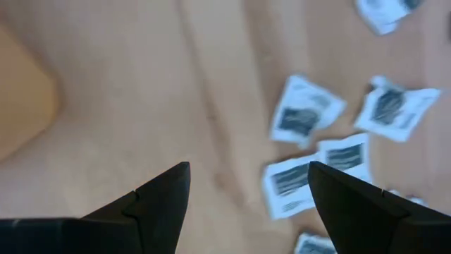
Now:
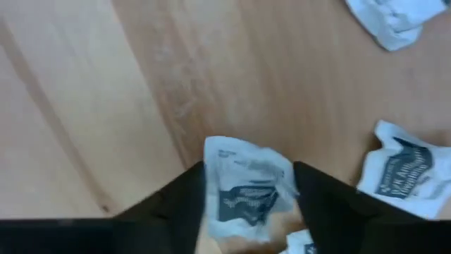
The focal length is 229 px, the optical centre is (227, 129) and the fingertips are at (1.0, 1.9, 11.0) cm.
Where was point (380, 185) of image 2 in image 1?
[373, 115]
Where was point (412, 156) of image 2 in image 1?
[393, 97]
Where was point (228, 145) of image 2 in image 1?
[301, 82]
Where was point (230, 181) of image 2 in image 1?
[295, 104]
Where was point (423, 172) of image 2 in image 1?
[399, 107]
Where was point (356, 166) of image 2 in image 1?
[360, 103]
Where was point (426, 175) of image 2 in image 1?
[401, 109]
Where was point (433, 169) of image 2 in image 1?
[405, 105]
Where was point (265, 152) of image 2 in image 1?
[322, 90]
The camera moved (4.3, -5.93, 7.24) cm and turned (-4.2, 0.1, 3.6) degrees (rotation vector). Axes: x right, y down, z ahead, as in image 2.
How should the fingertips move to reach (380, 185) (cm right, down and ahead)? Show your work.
Match in image 1: (373, 115)
Lens distortion: small
Without the rotation = (373, 115) rotated by (4.2, -0.1, -3.6) degrees = (372, 89)
Disparity in y = 89 - 185 = -96 px
Pixels from centre = 89 - 129 = -40 px
Depth = (focal length × move down - pixels from centre × move ahead) / disparity = (229 × (-5.93) - (-40) × 7.24) / (-96) = (-1357.97 - (-289.6)) / (-96) = -1068.37 / (-96) = 11.1 cm
Right of the camera = (x - centre x) × depth / focal length = (380 - 227) × 11.1 / 229 = 7.4 cm
Down from the camera = (y - centre y) × depth / focal length = (185 - 129) × 11.1 / 229 = 2.7 cm
From the fingertips = (right, down, depth) - fingertips = (7.4, 2.7, 11.1) - (1.0, 1.9, 11.0) = (6.4, 0.8, 0.1) cm
If I closed now, would that point be between the fingertips? no
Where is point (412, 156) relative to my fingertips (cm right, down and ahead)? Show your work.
Match in image 1: (393, 97)
Lens distortion: small
Without the rotation = (393, 97) rotated by (4.2, -0.1, -3.6) degrees = (392, 69)
Disparity in y = 69 - 156 = -87 px
Pixels from centre = 69 - 129 = -60 px
Depth = (focal length × move down - pixels from centre × move ahead) / disparity = (229 × (-5.93) - (-60) × 7.24) / (-87) = (-1357.97 - (-434.4)) / (-87) = -923.57 / (-87) = 10.6 cm
Right of the camera = (x - centre x) × depth / focal length = (412 - 227) × 10.6 / 229 = 8.6 cm
Down from the camera = (y - centre y) × depth / focal length = (156 - 129) × 10.6 / 229 = 1.2 cm
From the fingertips = (right, down, depth) - fingertips = (8.6, 1.2, 10.6) - (1.0, 1.9, 11.0) = (7.6, -0.7, -0.4) cm
If I closed now, would that point be between the fingertips? no
